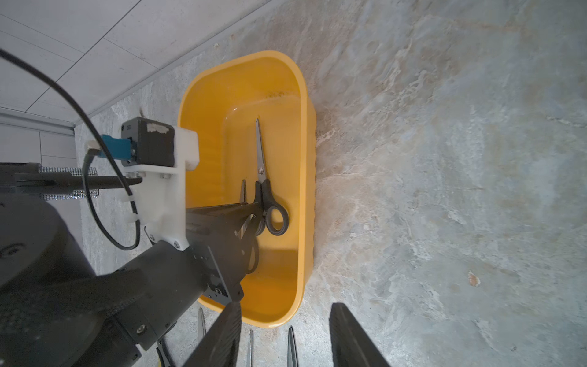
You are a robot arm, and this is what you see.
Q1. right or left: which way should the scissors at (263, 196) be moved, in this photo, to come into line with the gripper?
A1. Right

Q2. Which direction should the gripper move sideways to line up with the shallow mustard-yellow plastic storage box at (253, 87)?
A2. Left

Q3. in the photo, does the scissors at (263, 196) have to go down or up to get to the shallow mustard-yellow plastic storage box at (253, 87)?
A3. Up

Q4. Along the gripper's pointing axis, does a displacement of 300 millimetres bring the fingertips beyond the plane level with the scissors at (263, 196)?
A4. Yes

